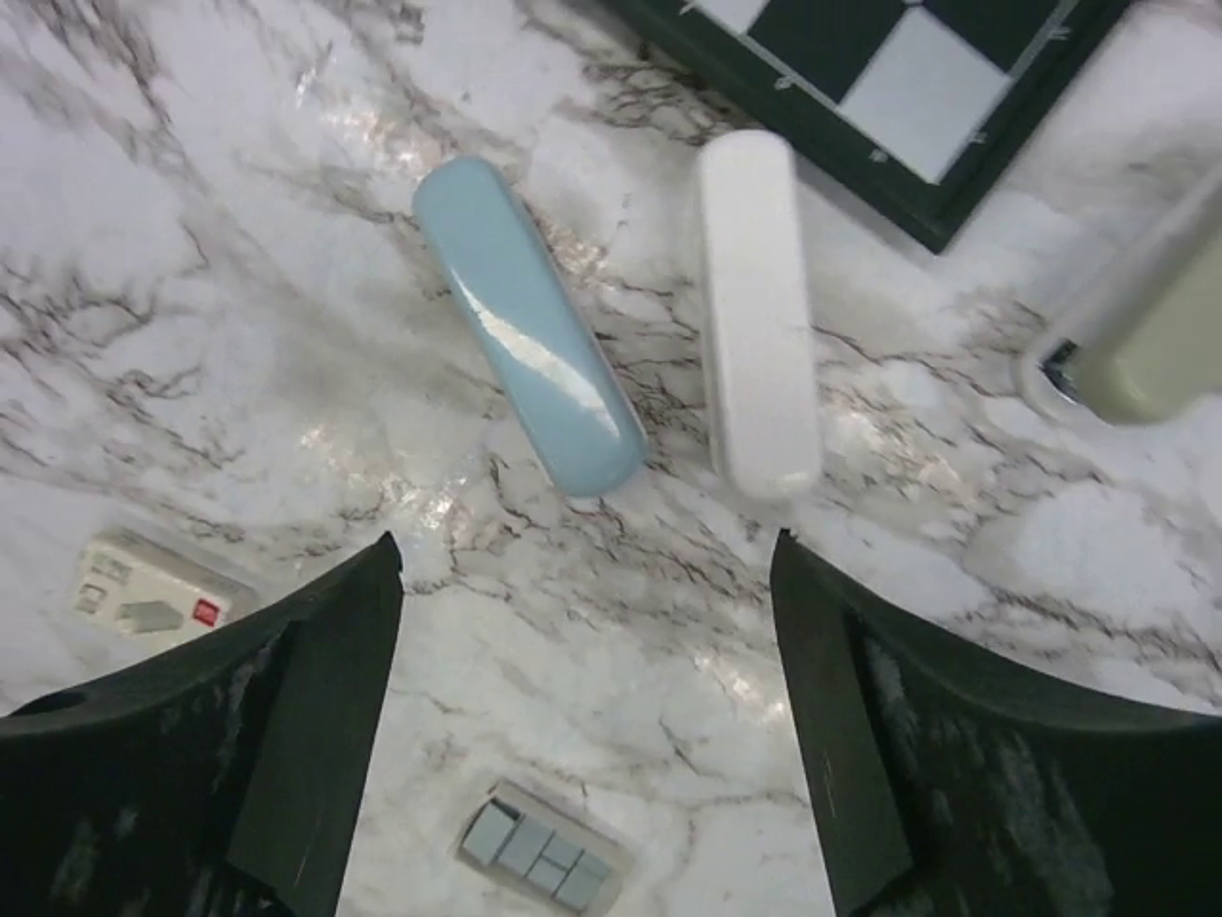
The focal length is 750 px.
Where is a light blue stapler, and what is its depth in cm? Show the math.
Location: (569, 402)
Endpoints: (444, 166), (613, 485)
Size in pixels = sqrt((613 - 444)^2 + (485 - 166)^2) = 361 px
Real size: about 10.3 cm
Distance from the camera = focal length * real size / size in pixels = 750 * 10.3 / 361 = 21.4 cm
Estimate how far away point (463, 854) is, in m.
0.276
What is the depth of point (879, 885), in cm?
9.0
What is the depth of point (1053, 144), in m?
0.238
